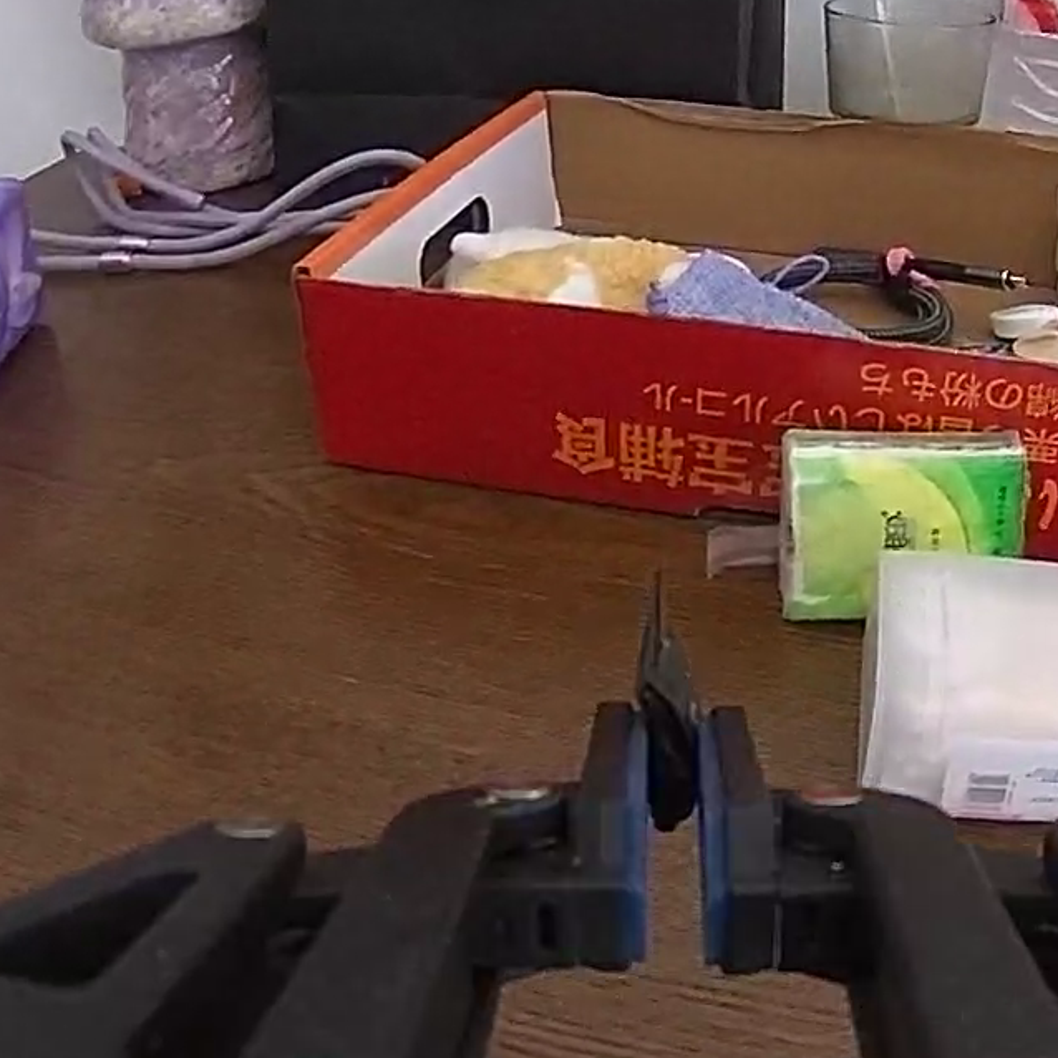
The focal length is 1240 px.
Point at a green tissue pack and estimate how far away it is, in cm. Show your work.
Position in the image: (897, 519)
Endpoints: (780, 526), (1025, 528)
Span in the image = √((1025 − 780)² + (528 − 526)²) = 245 px
Actual span ≈ 6.8 cm
Depth = focal length × actual span ÷ span in the image = 1240 × 6.8 ÷ 245 = 34.4 cm
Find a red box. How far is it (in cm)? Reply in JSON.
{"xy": [445, 392], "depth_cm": 38.4}
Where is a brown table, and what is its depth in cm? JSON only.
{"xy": [85, 694], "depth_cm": 31.3}
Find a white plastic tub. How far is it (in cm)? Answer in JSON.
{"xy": [1038, 694], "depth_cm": 26.2}
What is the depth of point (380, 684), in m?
0.32
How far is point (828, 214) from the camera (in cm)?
55.2
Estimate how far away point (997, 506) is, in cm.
32.6
